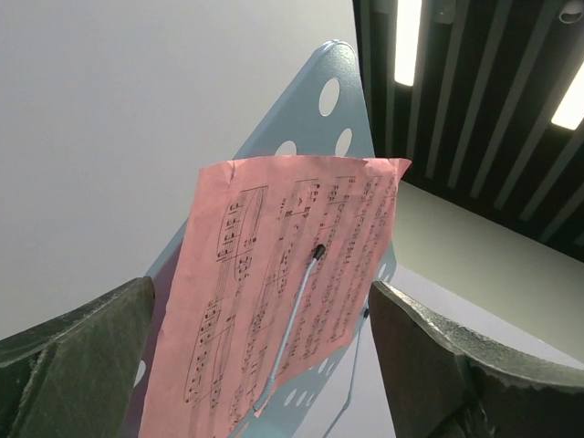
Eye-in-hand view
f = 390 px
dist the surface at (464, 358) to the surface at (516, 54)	1.77m
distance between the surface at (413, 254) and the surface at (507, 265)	0.51m
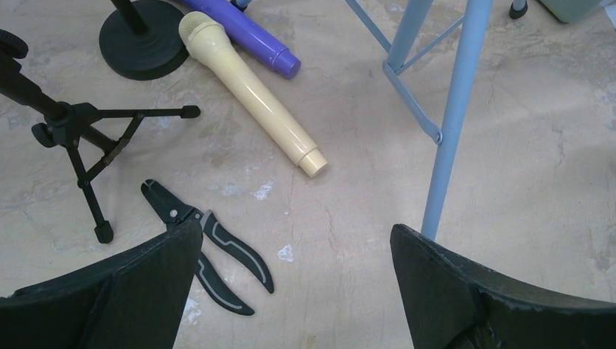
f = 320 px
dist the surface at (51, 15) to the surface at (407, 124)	0.47m
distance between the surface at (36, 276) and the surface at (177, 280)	0.30m
